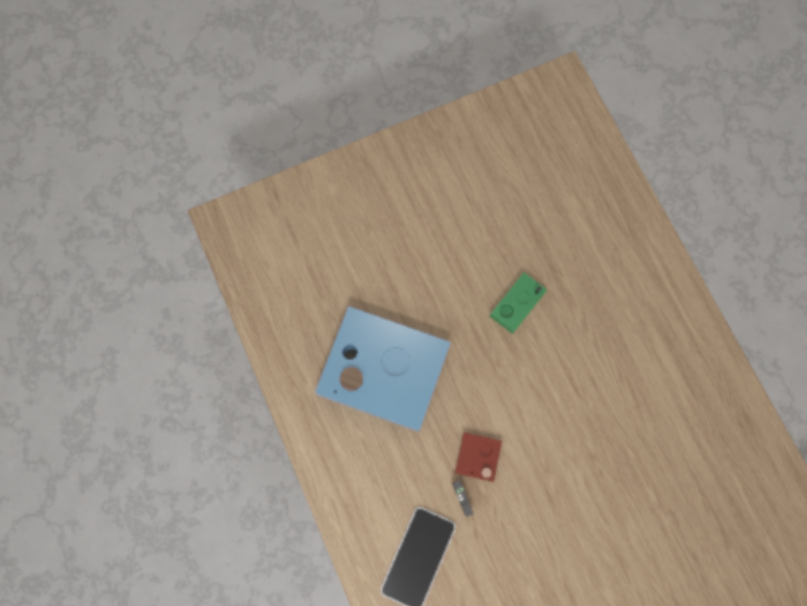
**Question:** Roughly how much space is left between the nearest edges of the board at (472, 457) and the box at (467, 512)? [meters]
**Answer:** 0.010 meters

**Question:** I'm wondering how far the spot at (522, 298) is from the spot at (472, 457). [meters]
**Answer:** 0.279 meters

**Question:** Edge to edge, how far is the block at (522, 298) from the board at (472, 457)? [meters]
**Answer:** 0.180 meters

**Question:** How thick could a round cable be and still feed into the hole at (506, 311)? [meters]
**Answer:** 0.024 meters

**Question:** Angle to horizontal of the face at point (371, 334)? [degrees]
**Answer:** 0 deg

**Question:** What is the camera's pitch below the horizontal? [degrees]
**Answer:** 75 deg

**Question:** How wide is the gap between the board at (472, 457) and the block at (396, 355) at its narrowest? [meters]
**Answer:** 0.069 meters

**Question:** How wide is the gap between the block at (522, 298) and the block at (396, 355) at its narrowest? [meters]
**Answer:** 0.087 meters

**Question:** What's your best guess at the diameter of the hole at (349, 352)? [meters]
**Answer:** 0.025 meters

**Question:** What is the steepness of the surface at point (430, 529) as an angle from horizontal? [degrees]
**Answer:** 0 deg

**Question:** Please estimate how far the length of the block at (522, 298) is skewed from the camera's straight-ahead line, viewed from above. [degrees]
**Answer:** 38 deg

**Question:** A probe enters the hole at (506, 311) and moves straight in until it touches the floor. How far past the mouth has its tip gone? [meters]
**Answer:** 0.011 meters

